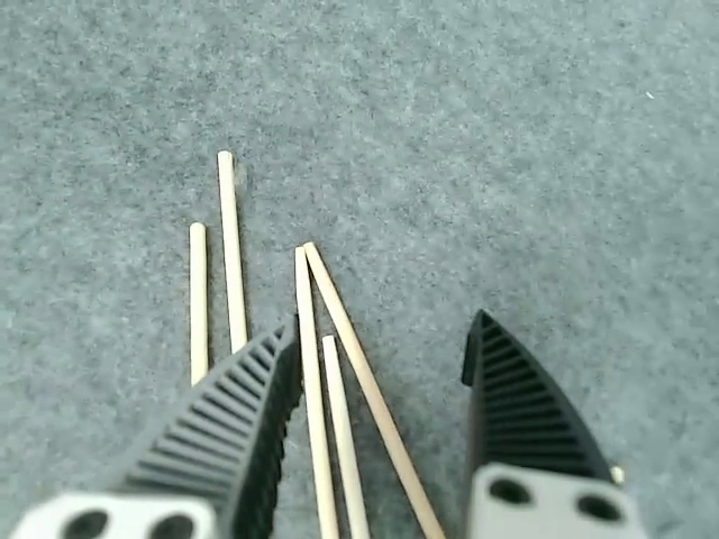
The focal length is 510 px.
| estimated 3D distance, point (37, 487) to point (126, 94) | 149 millimetres |
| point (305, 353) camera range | 182 millimetres |
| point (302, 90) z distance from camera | 223 millimetres |
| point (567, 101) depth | 244 millimetres |
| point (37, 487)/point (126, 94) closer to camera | point (37, 487) |
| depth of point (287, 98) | 220 millimetres |
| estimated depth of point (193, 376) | 173 millimetres |
